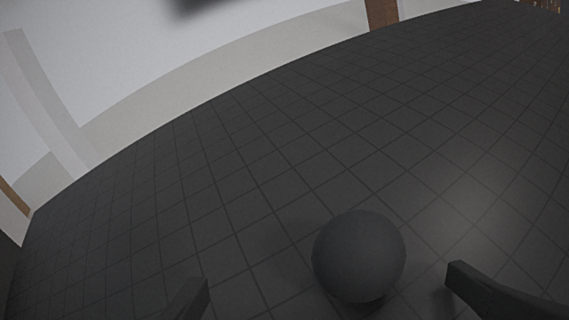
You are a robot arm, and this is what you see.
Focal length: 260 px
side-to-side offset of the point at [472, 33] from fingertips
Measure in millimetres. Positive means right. 278
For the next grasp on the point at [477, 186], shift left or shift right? right
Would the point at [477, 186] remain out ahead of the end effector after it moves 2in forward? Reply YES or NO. NO
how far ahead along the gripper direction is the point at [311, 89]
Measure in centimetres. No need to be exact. 19
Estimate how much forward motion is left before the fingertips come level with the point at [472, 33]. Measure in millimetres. 221
